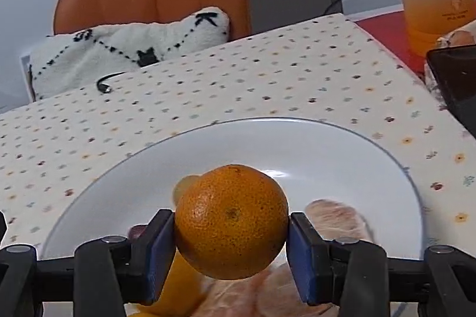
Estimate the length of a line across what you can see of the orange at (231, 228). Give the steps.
True span ~ 3.7 cm
Edge pixels: (229, 165), (234, 280)
Span in pixels = sqrt((234 - 229)**2 + (280 - 165)**2) = 115 px
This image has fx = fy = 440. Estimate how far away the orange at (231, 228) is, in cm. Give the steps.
Depth = focal length * true span / span in pixels = 440 * 3.7 / 115 = 14.2 cm
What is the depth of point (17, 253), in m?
0.085
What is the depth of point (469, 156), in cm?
25.5
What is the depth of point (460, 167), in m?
0.257
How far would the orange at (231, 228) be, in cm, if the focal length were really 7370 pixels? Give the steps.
Depth = focal length * true span / span in pixels = 7370 * 3.7 / 115 = 237.1 cm
